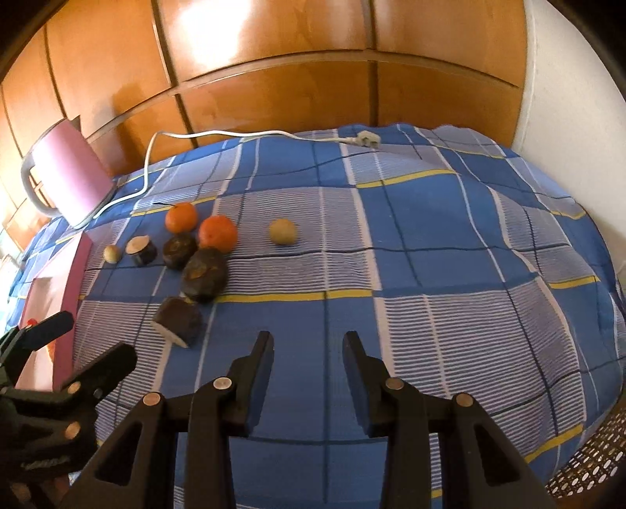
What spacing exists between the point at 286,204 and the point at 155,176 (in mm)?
318

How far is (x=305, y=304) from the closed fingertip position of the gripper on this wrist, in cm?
5.4

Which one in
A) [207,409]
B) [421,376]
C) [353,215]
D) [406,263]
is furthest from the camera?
[353,215]

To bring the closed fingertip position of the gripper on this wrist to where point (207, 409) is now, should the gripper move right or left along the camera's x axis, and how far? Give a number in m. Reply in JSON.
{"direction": "left", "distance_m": 0.032}

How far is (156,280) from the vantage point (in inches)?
8.43

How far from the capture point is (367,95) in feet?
1.161

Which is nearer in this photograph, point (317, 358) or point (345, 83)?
point (317, 358)

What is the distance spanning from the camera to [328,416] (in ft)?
0.414

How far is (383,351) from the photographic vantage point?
150 mm

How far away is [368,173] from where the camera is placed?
0.270 m

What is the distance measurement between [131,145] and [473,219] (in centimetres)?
67.8

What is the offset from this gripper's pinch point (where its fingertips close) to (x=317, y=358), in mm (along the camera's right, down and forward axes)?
(5, 20, 24)

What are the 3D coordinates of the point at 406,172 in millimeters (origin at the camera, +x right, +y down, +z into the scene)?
(116, -119, 250)

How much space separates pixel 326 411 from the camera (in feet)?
0.421

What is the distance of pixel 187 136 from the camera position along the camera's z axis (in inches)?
14.10

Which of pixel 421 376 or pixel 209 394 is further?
pixel 421 376

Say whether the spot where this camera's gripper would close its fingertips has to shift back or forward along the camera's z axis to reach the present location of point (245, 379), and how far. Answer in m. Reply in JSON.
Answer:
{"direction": "back", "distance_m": 0.050}

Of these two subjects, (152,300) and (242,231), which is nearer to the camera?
(152,300)

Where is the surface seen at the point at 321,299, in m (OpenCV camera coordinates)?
(0.010, 0.019, 0.182)

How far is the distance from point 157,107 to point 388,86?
18.56 inches

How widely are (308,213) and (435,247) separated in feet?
0.435

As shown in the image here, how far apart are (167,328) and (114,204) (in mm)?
378

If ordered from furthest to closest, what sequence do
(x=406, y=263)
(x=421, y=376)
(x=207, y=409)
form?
1. (x=406, y=263)
2. (x=421, y=376)
3. (x=207, y=409)

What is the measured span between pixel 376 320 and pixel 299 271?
7.6 cm

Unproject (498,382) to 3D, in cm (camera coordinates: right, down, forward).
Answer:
(13.6, 7.7, 11.8)

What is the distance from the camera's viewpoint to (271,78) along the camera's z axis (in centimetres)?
33.0

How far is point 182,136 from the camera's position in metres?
0.355
